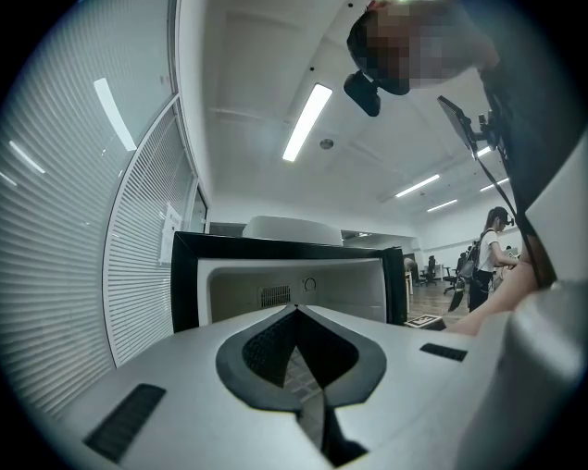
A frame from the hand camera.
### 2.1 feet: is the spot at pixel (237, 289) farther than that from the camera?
No

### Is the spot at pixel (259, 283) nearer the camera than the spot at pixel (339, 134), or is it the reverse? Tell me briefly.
Going with the spot at pixel (259, 283).

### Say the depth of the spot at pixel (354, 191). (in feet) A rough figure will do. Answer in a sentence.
It's 13 feet away.

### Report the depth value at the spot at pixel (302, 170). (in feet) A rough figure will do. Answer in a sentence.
It's 10 feet away.

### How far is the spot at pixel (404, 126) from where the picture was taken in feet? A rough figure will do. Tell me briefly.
Close to 6 feet.

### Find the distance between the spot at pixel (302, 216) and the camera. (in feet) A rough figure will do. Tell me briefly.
Estimated at 10 feet.

